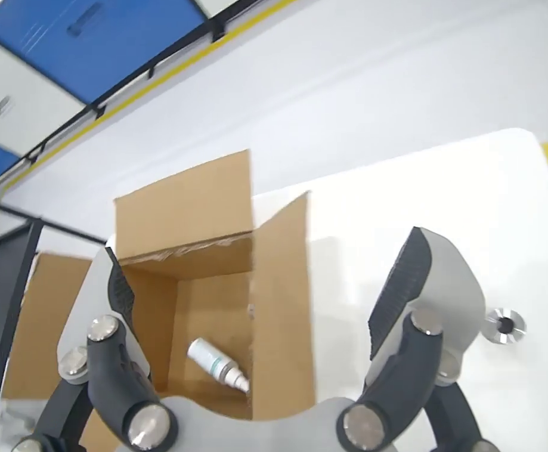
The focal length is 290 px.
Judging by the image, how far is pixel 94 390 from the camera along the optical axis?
0.218ft

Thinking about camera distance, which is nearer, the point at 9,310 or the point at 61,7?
the point at 9,310

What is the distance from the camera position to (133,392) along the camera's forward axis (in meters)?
0.065

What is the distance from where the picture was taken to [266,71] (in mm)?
1681

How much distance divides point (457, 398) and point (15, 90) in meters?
3.358

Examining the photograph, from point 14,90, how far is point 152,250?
295.3 cm

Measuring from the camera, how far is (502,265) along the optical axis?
0.366 metres

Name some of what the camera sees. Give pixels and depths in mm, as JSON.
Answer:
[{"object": "box", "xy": [177, 226], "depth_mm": 440}, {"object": "small metal disc", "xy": [505, 324], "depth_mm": 309}, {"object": "white bottle", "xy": [216, 362], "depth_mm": 477}]

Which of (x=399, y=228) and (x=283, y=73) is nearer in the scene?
(x=399, y=228)

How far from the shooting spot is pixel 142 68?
2.276 meters

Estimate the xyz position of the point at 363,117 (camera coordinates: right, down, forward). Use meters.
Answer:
(0.389, -0.469, 1.260)

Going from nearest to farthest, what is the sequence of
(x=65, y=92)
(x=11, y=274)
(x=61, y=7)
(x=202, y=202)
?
1. (x=202, y=202)
2. (x=11, y=274)
3. (x=61, y=7)
4. (x=65, y=92)

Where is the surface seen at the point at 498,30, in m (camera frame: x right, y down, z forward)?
(0.928, -0.800, 1.102)

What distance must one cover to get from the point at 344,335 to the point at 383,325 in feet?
1.240

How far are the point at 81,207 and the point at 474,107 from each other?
2.435m

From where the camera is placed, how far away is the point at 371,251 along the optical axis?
0.455 m

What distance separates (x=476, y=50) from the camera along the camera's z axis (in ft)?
3.675

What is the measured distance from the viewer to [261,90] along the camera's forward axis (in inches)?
64.51
